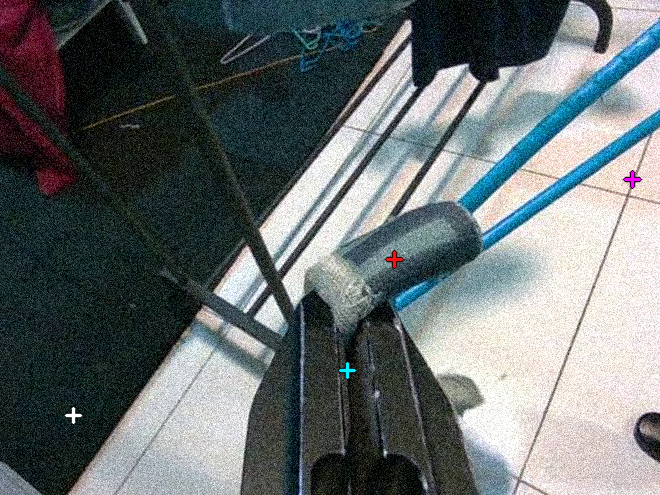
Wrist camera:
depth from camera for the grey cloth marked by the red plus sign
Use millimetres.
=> About 87 millimetres
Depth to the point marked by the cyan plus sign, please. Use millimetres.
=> About 80 millimetres
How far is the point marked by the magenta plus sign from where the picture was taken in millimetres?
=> About 1002 millimetres
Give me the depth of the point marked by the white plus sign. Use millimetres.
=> About 943 millimetres
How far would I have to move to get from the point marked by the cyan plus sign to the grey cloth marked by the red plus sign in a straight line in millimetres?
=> About 20 millimetres
